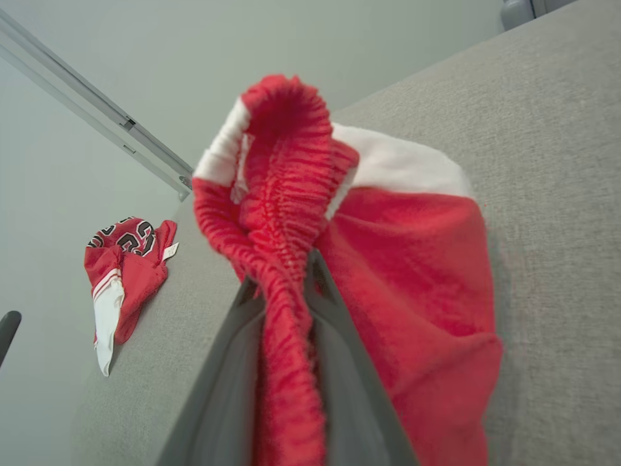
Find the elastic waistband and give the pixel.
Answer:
(281,167)

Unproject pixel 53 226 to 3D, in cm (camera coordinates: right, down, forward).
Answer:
(-63.4, -1.6, 72.6)

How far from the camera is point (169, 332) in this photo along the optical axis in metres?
0.353

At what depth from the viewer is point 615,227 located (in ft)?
0.547

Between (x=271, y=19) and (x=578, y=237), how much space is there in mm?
686

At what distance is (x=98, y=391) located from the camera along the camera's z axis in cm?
39.8

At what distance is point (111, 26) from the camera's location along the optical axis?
723 mm

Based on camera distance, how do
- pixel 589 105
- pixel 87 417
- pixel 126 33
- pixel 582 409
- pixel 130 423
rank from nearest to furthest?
1. pixel 582 409
2. pixel 589 105
3. pixel 130 423
4. pixel 87 417
5. pixel 126 33

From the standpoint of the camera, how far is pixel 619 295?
0.151 meters

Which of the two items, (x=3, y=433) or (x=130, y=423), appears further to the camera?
(x=3, y=433)

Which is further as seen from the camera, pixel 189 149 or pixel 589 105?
pixel 189 149

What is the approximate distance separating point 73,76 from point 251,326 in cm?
112.6

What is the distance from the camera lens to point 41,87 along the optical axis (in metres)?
0.750

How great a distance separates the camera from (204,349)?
29.9 cm

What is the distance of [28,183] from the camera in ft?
2.289

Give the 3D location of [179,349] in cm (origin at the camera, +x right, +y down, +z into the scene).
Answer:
(-13.7, 12.3, 32.5)

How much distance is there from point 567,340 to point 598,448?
0.139 feet

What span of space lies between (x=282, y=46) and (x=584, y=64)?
1.963ft
